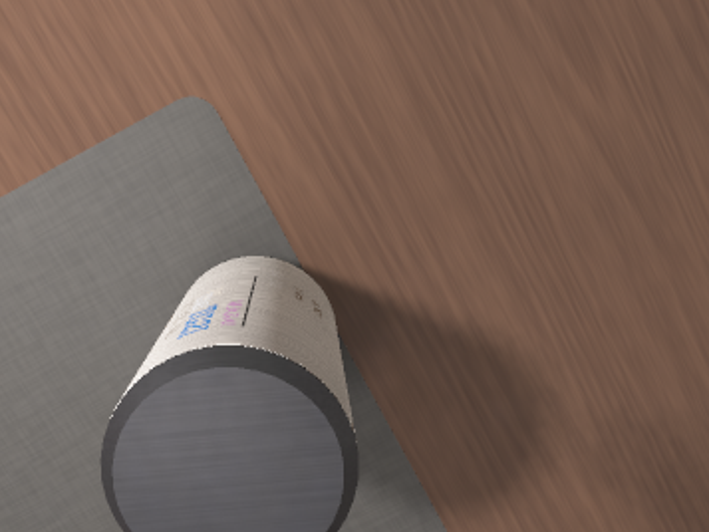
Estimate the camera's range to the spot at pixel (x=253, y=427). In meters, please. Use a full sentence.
Relative to the camera, the spot at pixel (x=253, y=427) sits at a depth of 0.177 m.

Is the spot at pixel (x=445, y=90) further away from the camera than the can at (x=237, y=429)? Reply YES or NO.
YES

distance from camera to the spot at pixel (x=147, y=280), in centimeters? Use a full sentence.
The spot at pixel (x=147, y=280) appears at a camera distance of 29.0 cm.

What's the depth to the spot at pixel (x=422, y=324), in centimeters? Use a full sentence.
From the viewpoint of this photo, the spot at pixel (x=422, y=324) is 30.4 cm away.

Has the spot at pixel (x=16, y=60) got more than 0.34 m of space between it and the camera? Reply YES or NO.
NO

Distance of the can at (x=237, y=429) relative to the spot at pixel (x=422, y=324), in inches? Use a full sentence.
Going straight from the spot at pixel (x=422, y=324) to the can at (x=237, y=429) covers 5.5 in.

